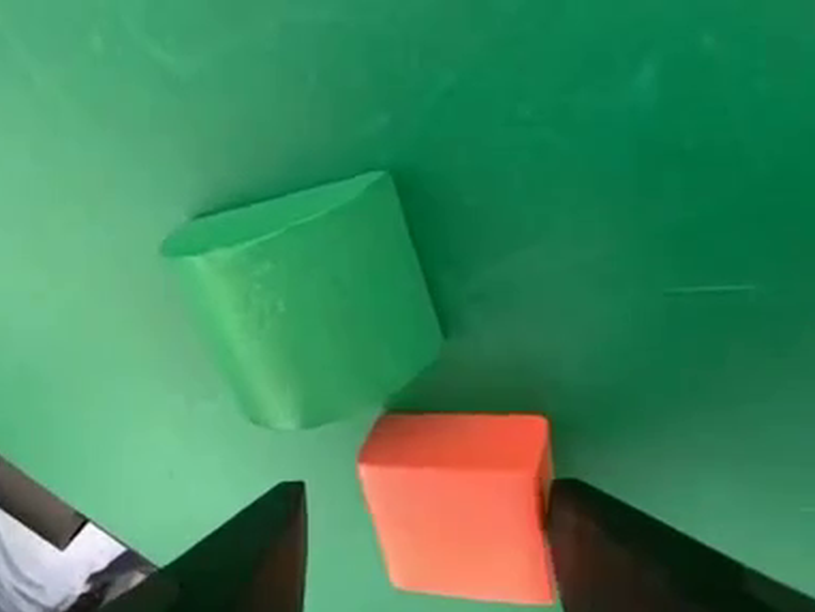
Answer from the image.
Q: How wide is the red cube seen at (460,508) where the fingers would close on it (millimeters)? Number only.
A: 28
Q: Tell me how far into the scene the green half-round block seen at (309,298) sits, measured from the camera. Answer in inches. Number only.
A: 3.3
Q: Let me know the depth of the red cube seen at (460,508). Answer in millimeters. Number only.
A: 108
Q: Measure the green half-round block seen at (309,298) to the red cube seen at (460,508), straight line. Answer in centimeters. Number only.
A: 4.4
